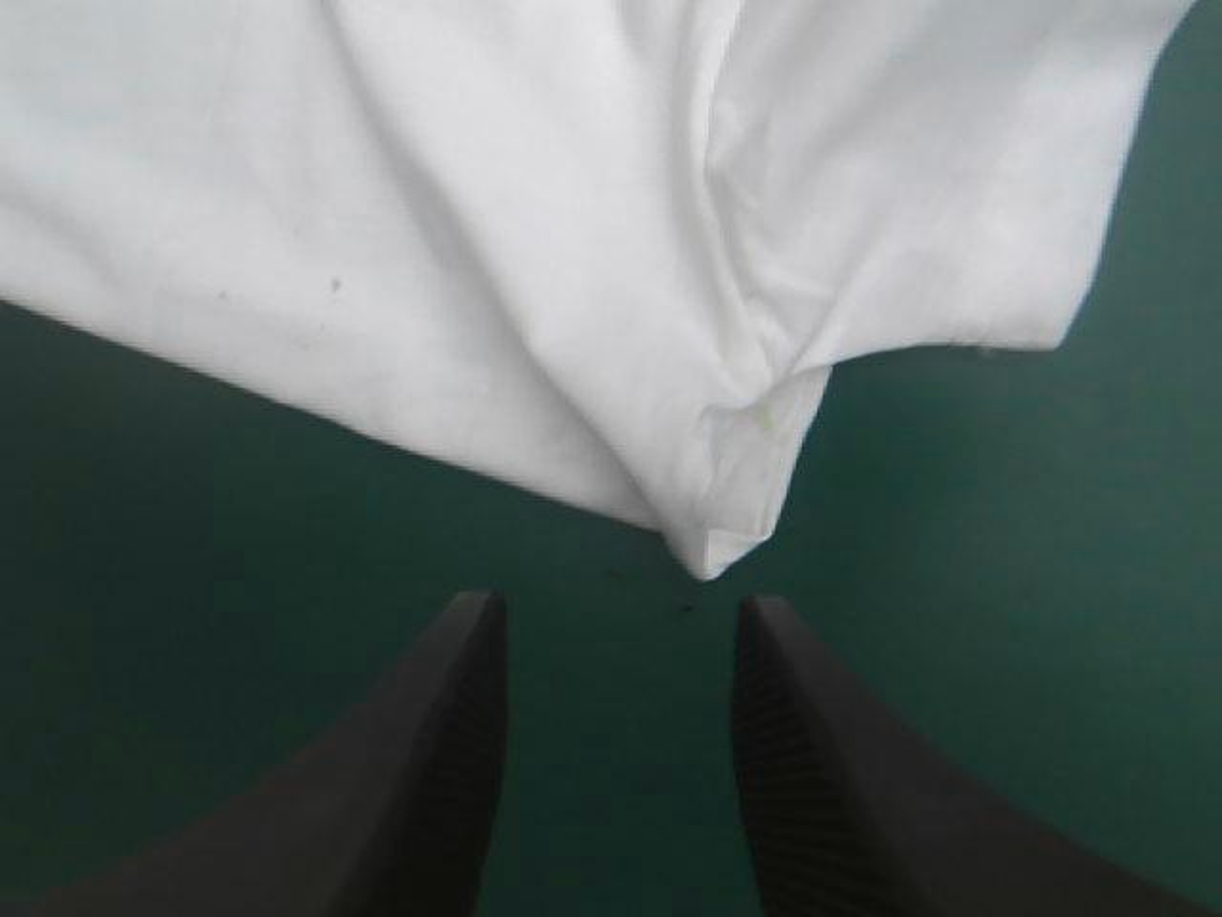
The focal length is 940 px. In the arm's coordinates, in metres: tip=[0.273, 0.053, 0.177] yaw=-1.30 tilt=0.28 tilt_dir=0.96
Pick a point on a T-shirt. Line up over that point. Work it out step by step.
T-shirt: at (575, 211)
Going straight down, the gripper lands at: (681, 519)
Error right in the image ≈ -0.027 m
Error up in the image ≈ 0.064 m
Image right, in the arm's axes = (cos(yaw), sin(yaw)) = (cos(-1.30), sin(-1.30)) = (0.267, -0.964)
Image up, in the arm's axes = (-sin(yaw), cos(yaw)) = (0.964, 0.267)
Move = error right · image right + error up · image up = -0.027 · (0.267, -0.964) + 0.064 · (0.964, 0.267) = (0.054, 0.043) m
New position = tip + move = (0.273, 0.053) + (0.054, 0.043) = (0.327, 0.096) m
Length of the move = √(0.054² + 0.043²) = 0.069 m
Lined up before the move (within 0.02 m)? 0.069 ≥ 0.02, so no
